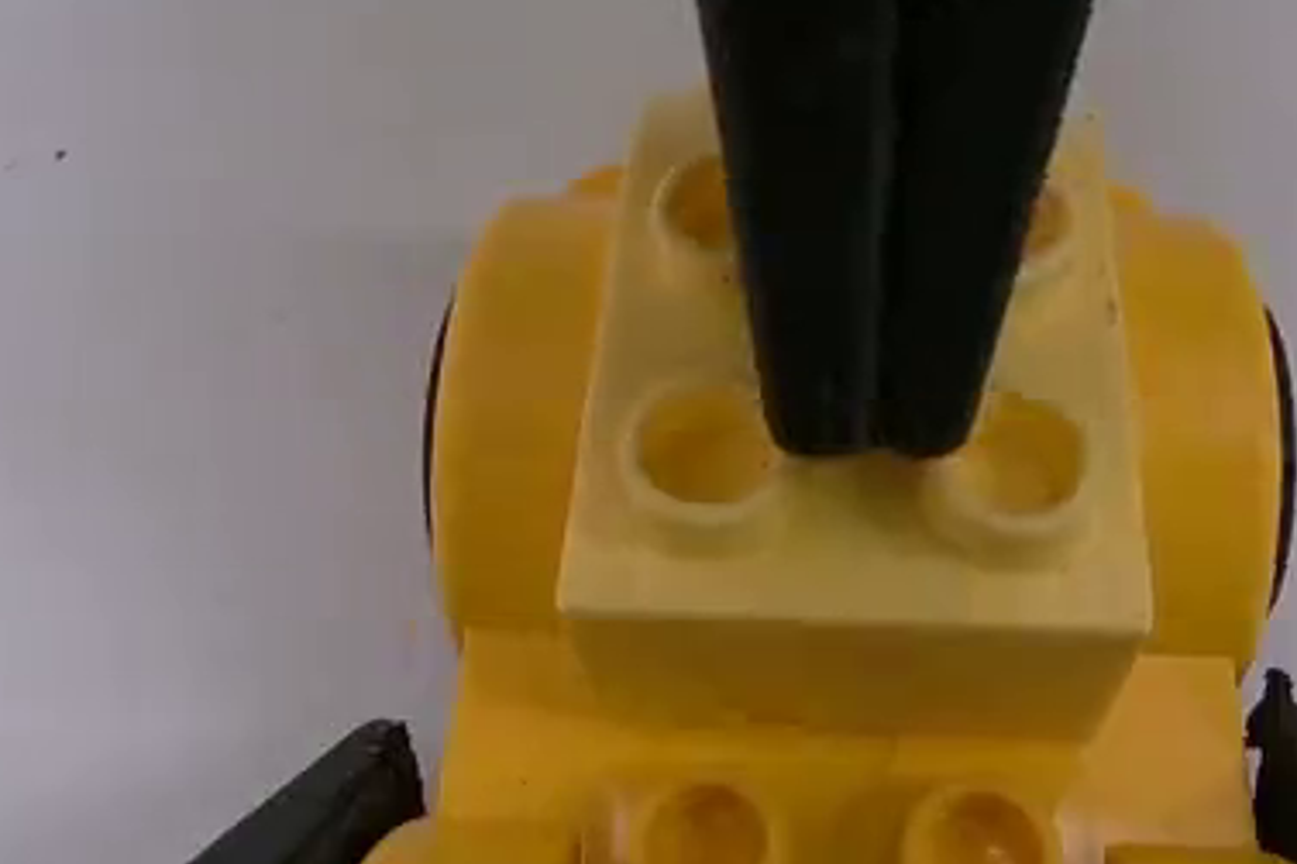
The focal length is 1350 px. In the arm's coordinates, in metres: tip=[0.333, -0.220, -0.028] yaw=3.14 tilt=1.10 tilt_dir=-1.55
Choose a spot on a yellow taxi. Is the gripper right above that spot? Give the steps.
Yellow taxi: pixel (851, 796)
Where the gripper would land: (837, 789)
Gap right in the image: about 0.001 m
Gap up in the image: about -0.005 m
Image right, in the arm's axes = (cos(yaw), sin(yaw)) = (cos(3.14), sin(3.14)) = (-1.000, 0.002)
Image up, in the arm's axes = (-sin(yaw), cos(yaw)) = (-0.002, -1.000)
Move = gap right * image right + gap up * image up = 0.001 * (-1.000, 0.002) + (-0.005) * (-0.002, -1.000) = (-0.001, 0.005) m
Target = tip + move = (0.333, -0.220) + (-0.001, 0.005) = (0.332, -0.215) m
Length of the move = sqrt((-0.001)^2 + 0.005^2) = 0.005 m
Lined up (within 0.02 m)? 0.005 < 0.02, so yes
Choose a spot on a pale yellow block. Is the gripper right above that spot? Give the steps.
Pale yellow block: pixel (858, 573)
Where the gripper would land: (837, 789)
Gap right in the image: about 0.003 m
Gap up in the image: about 0.003 m
Image right, in the arm's axes = (cos(yaw), sin(yaw)) = (cos(3.14), sin(3.14)) = (-1.000, 0.002)
Image up, in the arm's axes = (-sin(yaw), cos(yaw)) = (-0.002, -1.000)
Move = gap right * image right + gap up * image up = 0.003 * (-1.000, 0.002) + 0.003 * (-0.002, -1.000) = (-0.003, -0.003) m
Target = tip + move = (0.333, -0.220) + (-0.003, -0.003) = (0.330, -0.223) m
Length of the move = sqrt((-0.003)^2 + (-0.003)^2) = 0.004 m
Lined up (within 0.02 m)? 0.004 < 0.02, so yes
